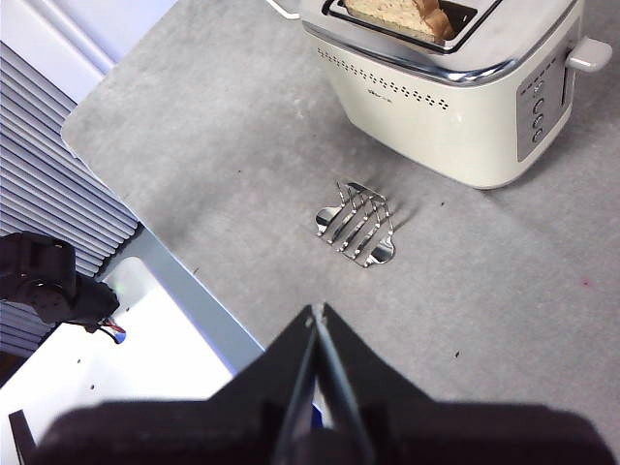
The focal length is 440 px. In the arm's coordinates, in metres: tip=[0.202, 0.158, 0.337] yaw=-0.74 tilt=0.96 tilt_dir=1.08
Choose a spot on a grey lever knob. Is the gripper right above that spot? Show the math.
Grey lever knob: pixel (591, 55)
Where the gripper would land: (435, 449)
Offset right in the image ≈ 0.171 m
Offset up in the image ≈ 0.263 m
Image right, in the arm's axes = (cos(yaw), sin(yaw)) = (cos(-0.74), sin(-0.74)) = (0.738, -0.674)
Image up, in the arm's axes = (-sin(yaw), cos(yaw)) = (0.674, 0.738)
Move = offset right × image right + offset up × image up = 0.171 × (0.738, -0.674) + 0.263 × (0.674, 0.738) = (0.303, 0.079) m
Target = tip + move = (0.202, 0.158) + (0.303, 0.079) = (0.505, 0.237) m
Distance to move = √(0.303² + 0.079²) = 0.313 m
Lined up (within 0.02 m)? 0.313 ≥ 0.02, so no
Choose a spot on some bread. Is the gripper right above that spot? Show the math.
Bread: pixel (410, 16)
Where the gripper would land: (435, 449)
Offset right in the image ≈ 0.039 m (measured parallel to the ground, though from here the point appears left of the landing spot)
Offset up in the image ≈ 0.297 m
Image right, in the arm's axes = (cos(yaw), sin(yaw)) = (cos(-0.74), sin(-0.74)) = (0.738, -0.674)
Image up, in the arm's axes = (-sin(yaw), cos(yaw)) = (0.674, 0.738)
Move = offset right × image right + offset up × image up = 0.039 × (0.738, -0.674) + 0.297 × (0.674, 0.738) = (0.229, 0.193) m
Target = tip + move = (0.202, 0.158) + (0.229, 0.193) = (0.431, 0.351) m
Distance to move = √(0.229² + 0.193²) = 0.299 m
Lined up (within 0.02 m)? 0.299 ≥ 0.02, so no
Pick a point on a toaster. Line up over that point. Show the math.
Toaster: pixel (472, 106)
Where the gripper would land: (435, 449)
Offset right in the image ≈ 0.075 m
Offset up in the image ≈ 0.231 m
Image right, in the arm's axes = (cos(yaw), sin(yaw)) = (cos(-0.74), sin(-0.74)) = (0.738, -0.674)
Image up, in the arm's axes = (-sin(yaw), cos(yaw)) = (0.674, 0.738)
Move = offset right × image right + offset up × image up = 0.075 × (0.738, -0.674) + 0.231 × (0.674, 0.738) = (0.211, 0.120) m
Target = tip + move = (0.202, 0.158) + (0.211, 0.120) = (0.413, 0.278) m
Distance to move = √(0.211² + 0.120²) = 0.243 m
Lined up to begin with (within 0.02 m)? 0.243 ≥ 0.02, so no
